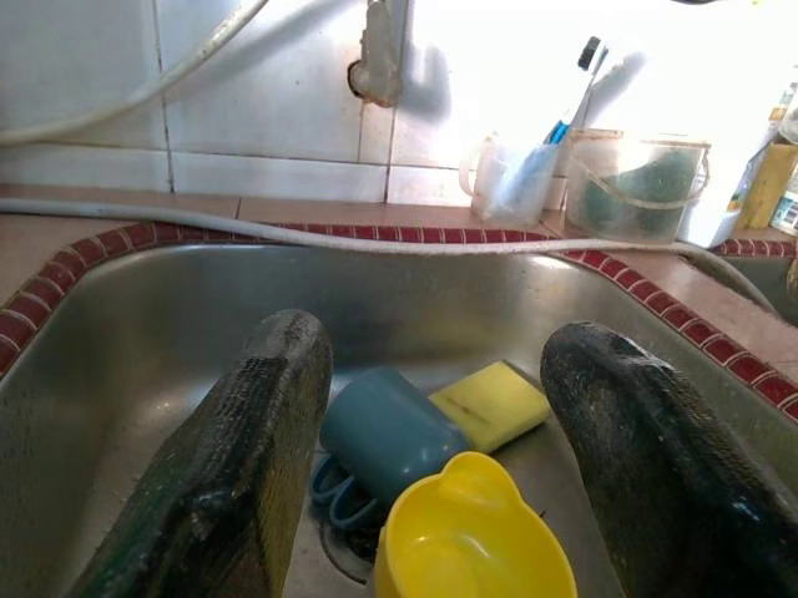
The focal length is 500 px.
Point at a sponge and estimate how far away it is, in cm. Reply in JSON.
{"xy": [495, 400], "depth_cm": 43.6}
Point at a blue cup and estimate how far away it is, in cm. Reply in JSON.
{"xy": [385, 429], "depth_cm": 34.7}
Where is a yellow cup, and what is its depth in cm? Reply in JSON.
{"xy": [466, 536], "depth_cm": 30.4}
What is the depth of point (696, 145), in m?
0.414
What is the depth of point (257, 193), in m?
0.445
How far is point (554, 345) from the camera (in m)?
0.102
